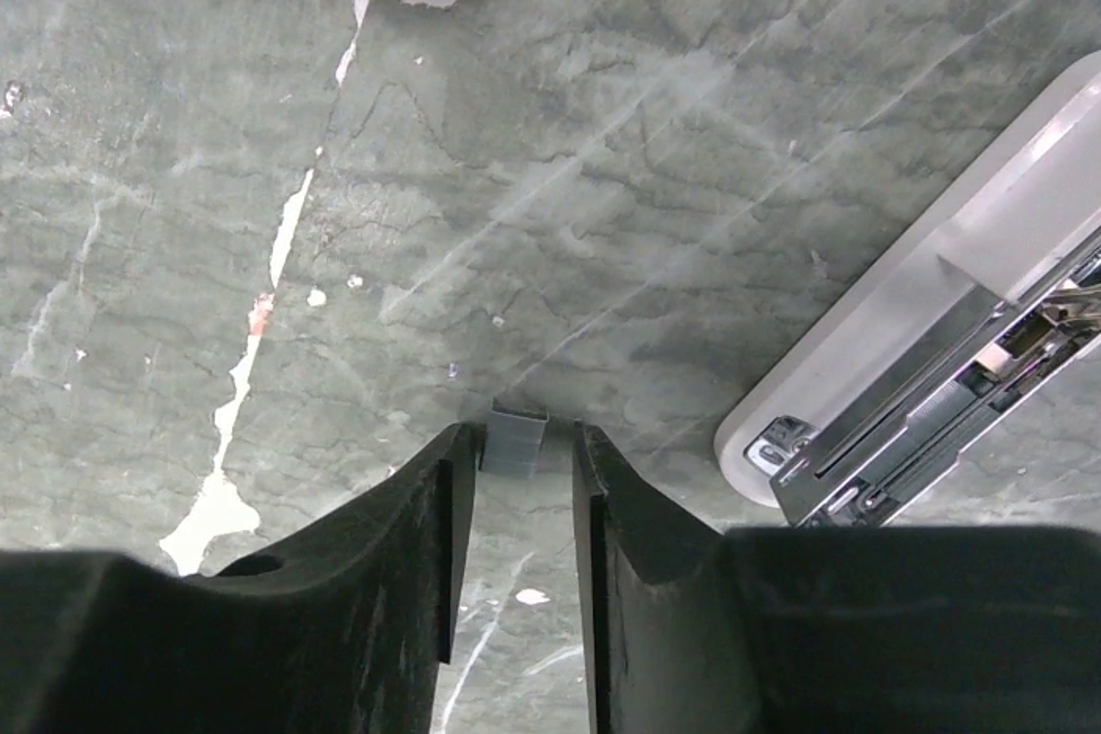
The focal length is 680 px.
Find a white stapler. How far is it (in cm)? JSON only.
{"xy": [1046, 256], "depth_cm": 10.4}
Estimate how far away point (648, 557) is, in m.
0.075
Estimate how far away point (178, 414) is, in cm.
14.7
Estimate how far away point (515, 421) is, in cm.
15.0
